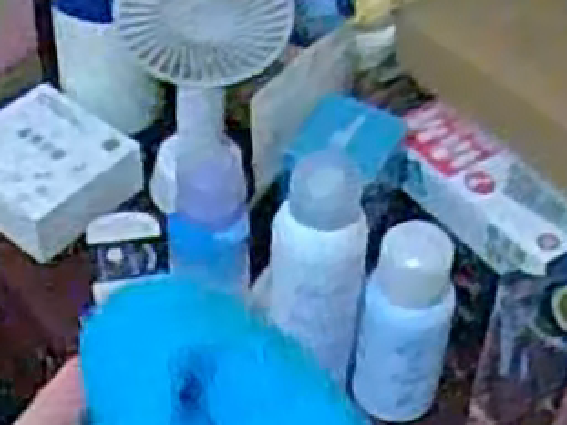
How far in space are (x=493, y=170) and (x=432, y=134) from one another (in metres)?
0.06

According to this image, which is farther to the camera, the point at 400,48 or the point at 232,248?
the point at 400,48

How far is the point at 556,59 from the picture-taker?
85.3 centimetres

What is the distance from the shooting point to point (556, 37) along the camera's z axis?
85.4cm

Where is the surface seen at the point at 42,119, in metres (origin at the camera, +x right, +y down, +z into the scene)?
(-0.159, -0.061, 0.888)

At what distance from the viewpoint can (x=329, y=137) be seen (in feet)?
2.57

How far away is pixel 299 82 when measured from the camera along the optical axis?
804 millimetres

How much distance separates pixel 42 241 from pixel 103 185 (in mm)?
56

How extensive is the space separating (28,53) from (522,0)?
338 millimetres

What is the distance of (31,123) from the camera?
885mm

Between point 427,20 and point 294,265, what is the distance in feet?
0.76

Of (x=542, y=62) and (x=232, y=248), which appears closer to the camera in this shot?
(x=232, y=248)

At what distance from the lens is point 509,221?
2.500 ft

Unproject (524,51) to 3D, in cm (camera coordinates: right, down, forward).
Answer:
(15.0, -10.0, 85.6)

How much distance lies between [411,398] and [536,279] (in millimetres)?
98

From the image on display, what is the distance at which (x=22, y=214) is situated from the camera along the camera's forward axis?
2.781ft

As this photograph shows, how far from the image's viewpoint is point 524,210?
2.530ft

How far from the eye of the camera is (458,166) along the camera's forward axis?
80.0 centimetres

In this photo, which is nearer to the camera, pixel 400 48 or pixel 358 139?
pixel 358 139

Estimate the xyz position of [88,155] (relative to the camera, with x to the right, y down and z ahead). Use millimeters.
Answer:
(-126, -37, 871)

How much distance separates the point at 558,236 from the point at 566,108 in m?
0.12
